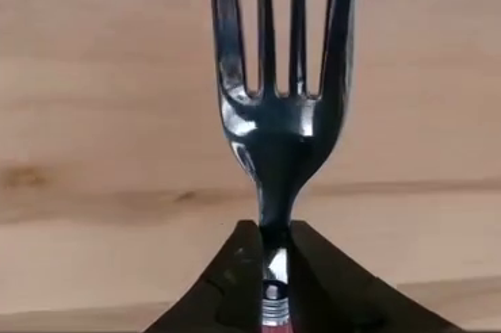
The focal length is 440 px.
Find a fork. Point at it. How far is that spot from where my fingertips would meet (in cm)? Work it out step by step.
Where the fingertips would meet: pixel (267, 246), depth ≈ 11.0 cm
Fork: pixel (282, 126), depth ≈ 10.3 cm
Forward = object depth − fingertip depth = 10.3 − 11.0 = -0.7 cm
Right of the fingertips ≈ 0.3 cm
Down from the fingertips ≈ -2.9 cm
Total distance = √(forward² + right² + down²) = √((-0.7)² + 0.3² + (-2.9)²) = 3.0 cm
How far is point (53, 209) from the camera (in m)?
0.159
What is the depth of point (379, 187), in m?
0.183
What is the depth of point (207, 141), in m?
0.162
